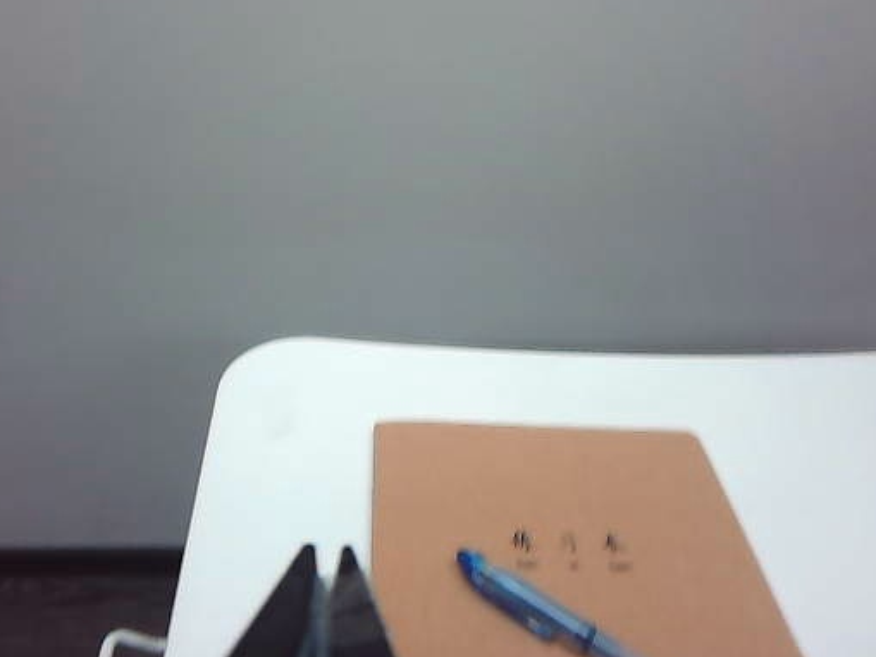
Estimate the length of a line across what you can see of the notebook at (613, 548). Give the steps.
Physical span ≈ 17.9 cm
Edge pixels: (372, 548), (751, 548)
Apparent span = 751 - 372 = 379 px
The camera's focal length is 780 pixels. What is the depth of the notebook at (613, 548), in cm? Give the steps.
Depth = focal length * physical span / apparent span = 780 * 17.9 / 379 = 36.8 cm
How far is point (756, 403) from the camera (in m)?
0.47
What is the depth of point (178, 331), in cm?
90.8
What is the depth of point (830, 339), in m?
0.94
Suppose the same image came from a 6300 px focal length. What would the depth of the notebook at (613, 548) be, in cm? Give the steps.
Depth = focal length * physical span / apparent span = 6300 * 17.9 / 379 = 297.5 cm
